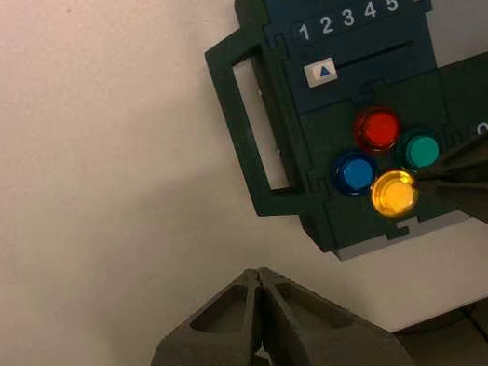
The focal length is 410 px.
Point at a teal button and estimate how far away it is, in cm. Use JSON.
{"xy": [423, 145], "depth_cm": 27.1}
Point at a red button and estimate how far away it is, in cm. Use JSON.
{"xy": [376, 122], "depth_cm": 26.6}
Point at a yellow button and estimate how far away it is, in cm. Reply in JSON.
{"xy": [393, 186], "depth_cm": 27.7}
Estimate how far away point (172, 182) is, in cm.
35.8
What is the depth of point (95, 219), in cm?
36.1
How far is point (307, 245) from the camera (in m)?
0.377
